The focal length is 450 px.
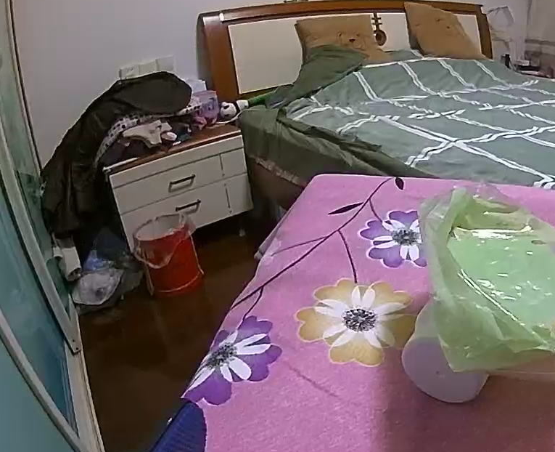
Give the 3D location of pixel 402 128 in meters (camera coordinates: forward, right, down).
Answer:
(1.284, 0.363, -0.297)

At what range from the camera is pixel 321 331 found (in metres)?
0.250

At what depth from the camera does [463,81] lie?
2.058 meters

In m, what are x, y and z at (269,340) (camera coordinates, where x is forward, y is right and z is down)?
(0.251, -0.006, 0.065)

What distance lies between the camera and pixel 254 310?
28.0 centimetres

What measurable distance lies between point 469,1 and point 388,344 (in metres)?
3.123

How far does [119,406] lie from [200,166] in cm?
99.4

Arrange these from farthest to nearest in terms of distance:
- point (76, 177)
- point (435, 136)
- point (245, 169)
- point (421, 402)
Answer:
point (245, 169)
point (76, 177)
point (435, 136)
point (421, 402)

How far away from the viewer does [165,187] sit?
5.889 feet

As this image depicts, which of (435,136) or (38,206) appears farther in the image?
(38,206)

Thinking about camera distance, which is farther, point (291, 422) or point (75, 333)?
point (75, 333)

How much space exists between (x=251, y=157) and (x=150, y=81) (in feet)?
1.846

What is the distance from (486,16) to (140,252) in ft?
8.822

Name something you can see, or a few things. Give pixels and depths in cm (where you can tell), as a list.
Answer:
- tipped white cup [440,375]
- green checked bed [527,124]: 131.5 cm
- red bucket [168,255]: 166.5 cm
- white nightstand [179,182]: 181.7 cm
- green plastic package [513,299]

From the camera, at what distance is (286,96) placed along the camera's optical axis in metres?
1.912

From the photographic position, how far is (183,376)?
1.335m

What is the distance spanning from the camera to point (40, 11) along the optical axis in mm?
1677

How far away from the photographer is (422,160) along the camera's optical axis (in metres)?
1.062
